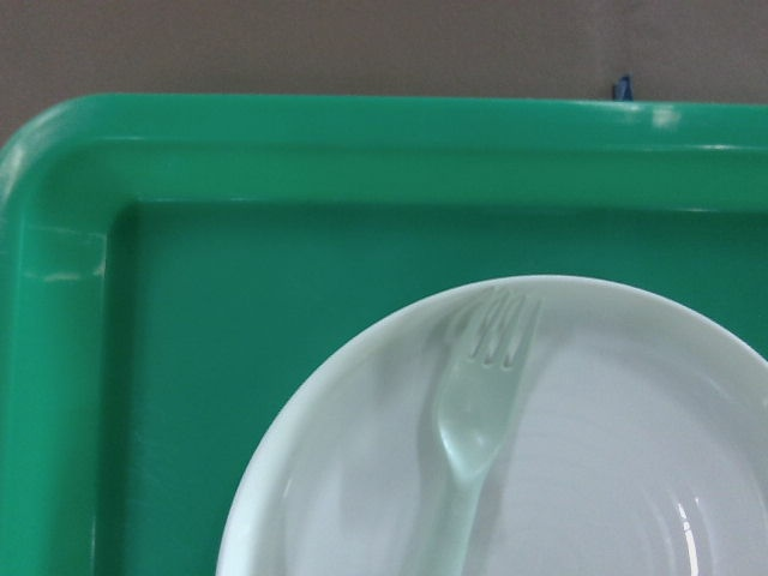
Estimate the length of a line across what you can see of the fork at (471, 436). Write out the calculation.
Physical size ≈ 2.3 cm
Edge pixels: (430, 423), (501, 447)
Apparent size = √((501 − 430)² + (447 − 423)²) = 75 px
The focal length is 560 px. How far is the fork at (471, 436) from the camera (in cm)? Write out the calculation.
Distance = focal length × physical size / apparent size = 560 × 2.3 / 75 = 17.2 cm
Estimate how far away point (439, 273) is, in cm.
18.2
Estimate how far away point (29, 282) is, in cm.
15.5
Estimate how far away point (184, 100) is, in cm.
15.2
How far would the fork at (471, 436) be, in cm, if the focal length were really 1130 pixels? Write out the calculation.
Distance = focal length × physical size / apparent size = 1130 × 2.3 / 75 = 34.7 cm
